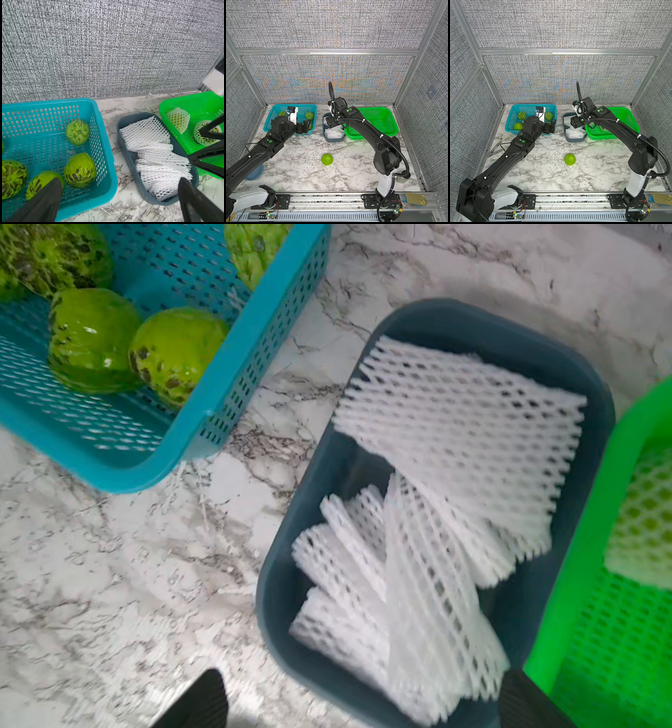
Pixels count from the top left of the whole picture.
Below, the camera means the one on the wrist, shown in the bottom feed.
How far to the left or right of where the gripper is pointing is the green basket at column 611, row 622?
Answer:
Approximately 0.17 meters right.
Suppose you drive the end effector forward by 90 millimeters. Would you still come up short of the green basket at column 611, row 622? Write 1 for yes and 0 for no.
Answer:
1
